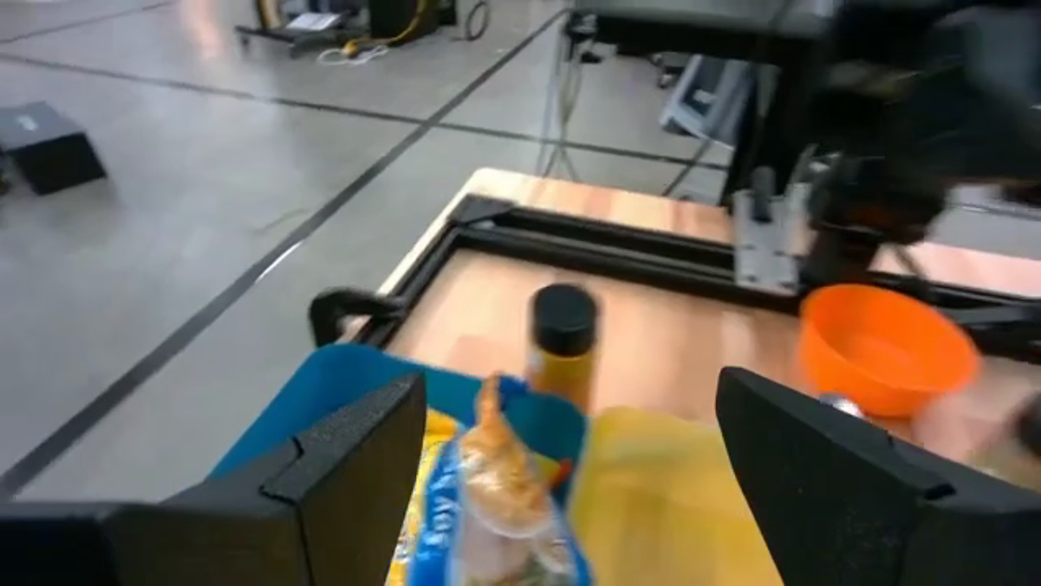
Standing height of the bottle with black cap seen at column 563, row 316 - 11.5 centimeters.
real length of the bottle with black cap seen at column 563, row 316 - 7.0 centimeters.
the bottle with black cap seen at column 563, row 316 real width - 3.8 centimeters.
